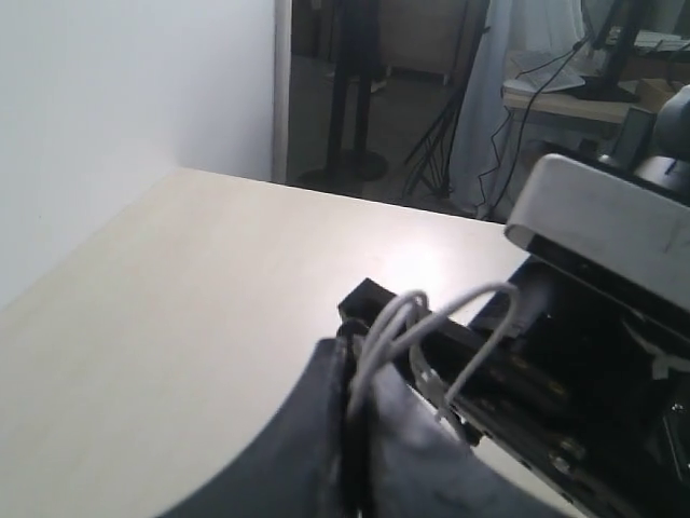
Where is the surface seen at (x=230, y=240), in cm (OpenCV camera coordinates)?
(-16.9, 0.8, 79.3)

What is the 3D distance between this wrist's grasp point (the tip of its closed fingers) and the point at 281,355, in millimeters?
502

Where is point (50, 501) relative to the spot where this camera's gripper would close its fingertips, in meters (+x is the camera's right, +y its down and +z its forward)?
(-0.245, 0.189, 0.325)

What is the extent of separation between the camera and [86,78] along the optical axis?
684mm

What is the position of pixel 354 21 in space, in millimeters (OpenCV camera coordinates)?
(48, -930, 2320)

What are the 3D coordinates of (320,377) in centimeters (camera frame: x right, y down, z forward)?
(-0.4, 2.6, 9.6)

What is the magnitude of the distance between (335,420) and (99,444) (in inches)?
19.49

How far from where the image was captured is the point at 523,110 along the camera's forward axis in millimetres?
1656

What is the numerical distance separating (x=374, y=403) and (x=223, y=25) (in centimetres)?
107.2

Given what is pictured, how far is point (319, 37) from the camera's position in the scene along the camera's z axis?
3.542m

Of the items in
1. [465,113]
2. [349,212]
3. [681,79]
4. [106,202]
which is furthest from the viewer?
[465,113]

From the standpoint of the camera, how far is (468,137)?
2.288 m

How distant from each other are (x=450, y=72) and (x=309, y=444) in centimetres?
373.3

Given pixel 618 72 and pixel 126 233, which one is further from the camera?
pixel 618 72

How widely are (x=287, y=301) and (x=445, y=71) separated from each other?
3216 millimetres

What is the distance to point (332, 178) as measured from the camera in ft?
8.404

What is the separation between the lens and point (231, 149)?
1.210 metres

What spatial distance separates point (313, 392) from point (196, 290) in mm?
628

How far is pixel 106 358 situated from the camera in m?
0.580

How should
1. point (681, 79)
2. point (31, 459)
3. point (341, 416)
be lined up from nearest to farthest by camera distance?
1. point (341, 416)
2. point (31, 459)
3. point (681, 79)

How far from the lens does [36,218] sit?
2.130 feet

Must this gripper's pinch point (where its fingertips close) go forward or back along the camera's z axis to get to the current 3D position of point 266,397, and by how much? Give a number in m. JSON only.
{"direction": "forward", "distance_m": 0.434}

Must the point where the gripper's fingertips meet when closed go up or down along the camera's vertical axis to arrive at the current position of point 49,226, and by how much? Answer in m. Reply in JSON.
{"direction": "up", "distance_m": 0.043}

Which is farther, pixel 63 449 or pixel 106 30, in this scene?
pixel 106 30

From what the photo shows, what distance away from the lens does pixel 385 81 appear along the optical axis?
3845 mm

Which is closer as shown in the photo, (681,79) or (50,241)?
(50,241)

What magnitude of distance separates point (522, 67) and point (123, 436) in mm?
1730
